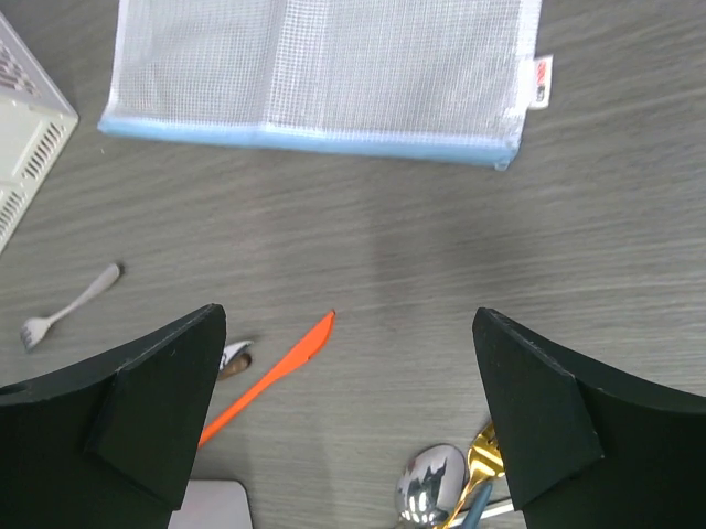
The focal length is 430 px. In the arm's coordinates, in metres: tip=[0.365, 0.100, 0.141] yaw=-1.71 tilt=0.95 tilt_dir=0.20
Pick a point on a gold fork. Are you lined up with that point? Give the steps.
Gold fork: at (483, 460)
Going straight down, the gripper lands at: (433, 294)
Offset right in the picture: about 0.030 m
Offset up in the picture: about -0.096 m
Picture right, in the arm's axes = (cos(yaw), sin(yaw)) = (cos(-1.71), sin(-1.71)) = (-0.139, -0.990)
Picture up, in the arm's axes = (-sin(yaw), cos(yaw)) = (0.990, -0.139)
Move = offset right * picture right + offset up * picture up = 0.030 * (-0.139, -0.990) + (-0.096) * (0.990, -0.139) = (-0.099, -0.016) m
Target = tip + move = (0.365, 0.100) + (-0.099, -0.016) = (0.266, 0.084) m
Length of the move = sqrt((-0.099)^2 + (-0.016)^2) = 0.100 m
Lined up (within 0.02 m)? 0.100 >= 0.02, so no
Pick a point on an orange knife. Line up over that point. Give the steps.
Orange knife: at (314, 341)
Going straight down, the gripper lands at: (433, 294)
Offset right in the picture: about -0.080 m
Offset up in the picture: about -0.033 m
Picture right, in the arm's axes = (cos(yaw), sin(yaw)) = (cos(-1.71), sin(-1.71)) = (-0.139, -0.990)
Picture up, in the arm's axes = (-sin(yaw), cos(yaw)) = (0.990, -0.139)
Move = offset right * picture right + offset up * picture up = -0.080 * (-0.139, -0.990) + (-0.033) * (0.990, -0.139) = (-0.022, 0.084) m
Target = tip + move = (0.365, 0.100) + (-0.022, 0.084) = (0.343, 0.184) m
Length of the move = sqrt((-0.022)^2 + 0.084^2) = 0.087 m
Lined up already (within 0.02 m)? 0.087 >= 0.02, so no
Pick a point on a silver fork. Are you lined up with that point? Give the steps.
Silver fork: at (35, 327)
Going straight down, the gripper lands at: (433, 294)
Offset right in the picture: about -0.379 m
Offset up in the picture: about -0.045 m
Picture right, in the arm's axes = (cos(yaw), sin(yaw)) = (cos(-1.71), sin(-1.71)) = (-0.139, -0.990)
Picture up, in the arm's axes = (-sin(yaw), cos(yaw)) = (0.990, -0.139)
Move = offset right * picture right + offset up * picture up = -0.379 * (-0.139, -0.990) + (-0.045) * (0.990, -0.139) = (0.008, 0.381) m
Target = tip + move = (0.365, 0.100) + (0.008, 0.381) = (0.373, 0.481) m
Length of the move = sqrt(0.008^2 + 0.381^2) = 0.381 m
Lined up (within 0.02 m)? 0.381 >= 0.02, so no
